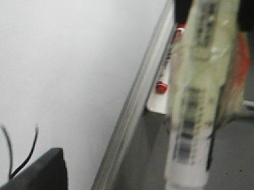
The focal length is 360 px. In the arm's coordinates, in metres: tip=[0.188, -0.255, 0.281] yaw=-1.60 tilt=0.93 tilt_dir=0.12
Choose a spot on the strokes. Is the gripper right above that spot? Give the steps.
Strokes: at (11, 149)
Where the gripper would land: (173, 175)
Gap right in the image ~ -0.130 m
Gap up in the image ~ 0.053 m
Image right, in the arm's axes = (cos(yaw), sin(yaw)) = (cos(-1.60), sin(-1.60)) = (-0.029, -1.000)
Image up, in the arm's axes = (-sin(yaw), cos(yaw)) = (1.000, -0.029)
Move = gap right * image right + gap up * image up = -0.130 * (-0.029, -1.000) + 0.053 * (1.000, -0.029) = (0.057, 0.128) m
New position = tip + move = (0.188, -0.255) + (0.057, 0.128) = (0.245, -0.127) m
Length of the move = sqrt(0.057**2 + 0.128**2) = 0.140 m
Lined up (within 0.02 m)? 0.140 >= 0.02, so no
